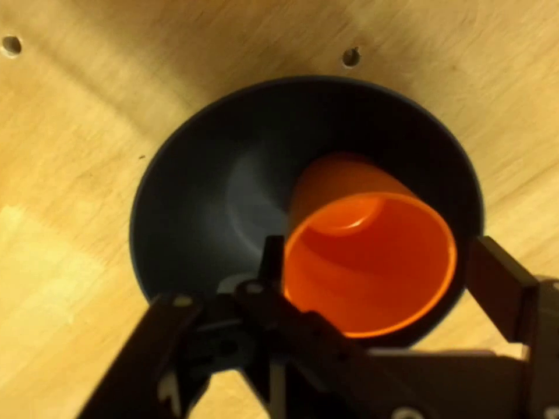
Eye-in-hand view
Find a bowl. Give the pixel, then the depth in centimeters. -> (188, 192), 23 centimetres
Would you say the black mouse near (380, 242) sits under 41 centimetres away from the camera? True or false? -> I don't see the black mouse anywhere in the frame.
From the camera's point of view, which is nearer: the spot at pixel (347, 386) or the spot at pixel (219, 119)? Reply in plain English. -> The spot at pixel (347, 386) is nearer.
